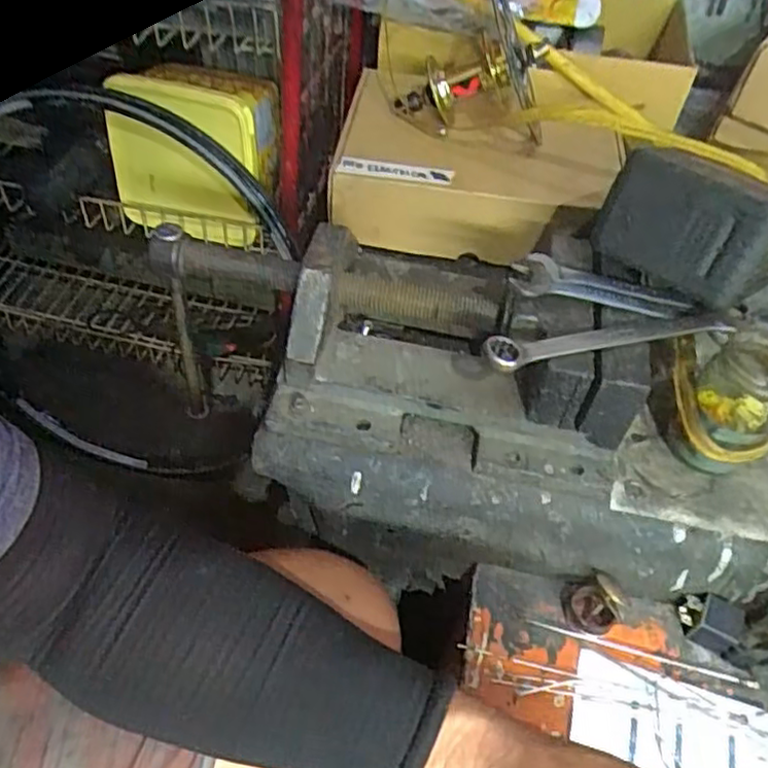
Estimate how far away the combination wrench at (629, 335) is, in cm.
47.1
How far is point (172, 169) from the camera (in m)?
0.827
